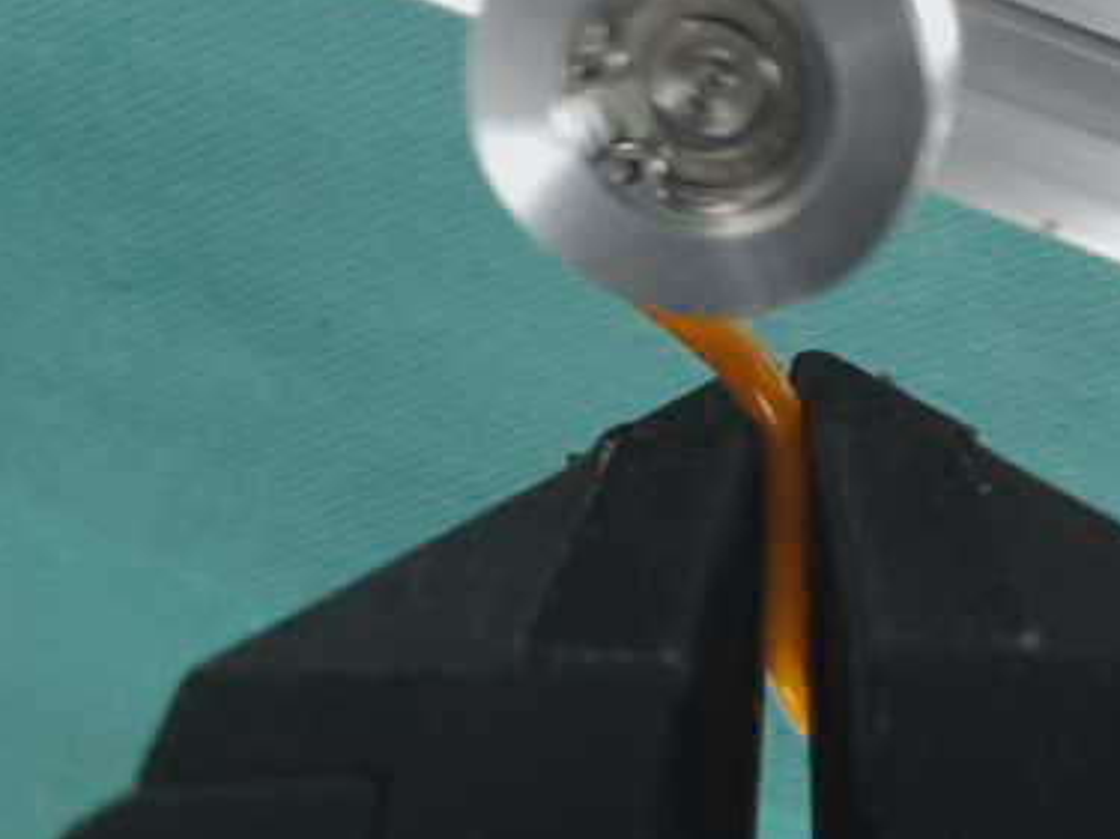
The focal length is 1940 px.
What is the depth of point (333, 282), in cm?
22.1
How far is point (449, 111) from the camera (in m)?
0.211
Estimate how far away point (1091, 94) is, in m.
0.176
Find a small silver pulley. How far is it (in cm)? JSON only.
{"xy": [718, 37], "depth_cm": 13.8}
